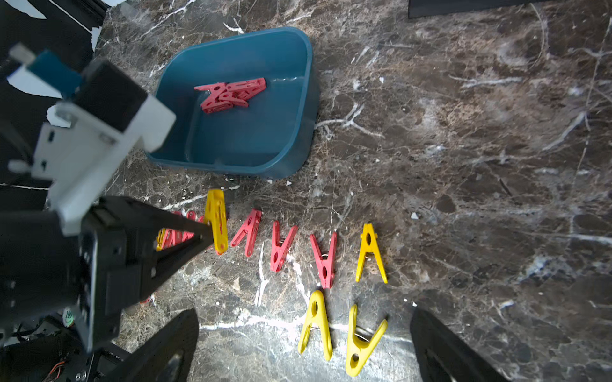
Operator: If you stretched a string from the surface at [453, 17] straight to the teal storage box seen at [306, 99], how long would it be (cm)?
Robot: 19.5 centimeters
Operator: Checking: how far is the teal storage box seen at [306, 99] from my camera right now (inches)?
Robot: 8.8 inches
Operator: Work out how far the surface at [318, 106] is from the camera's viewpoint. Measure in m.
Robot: 0.286 meters
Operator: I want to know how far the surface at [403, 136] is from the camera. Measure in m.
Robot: 0.239 meters
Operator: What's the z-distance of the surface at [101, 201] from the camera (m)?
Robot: 0.144 meters
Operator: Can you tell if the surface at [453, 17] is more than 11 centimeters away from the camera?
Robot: yes
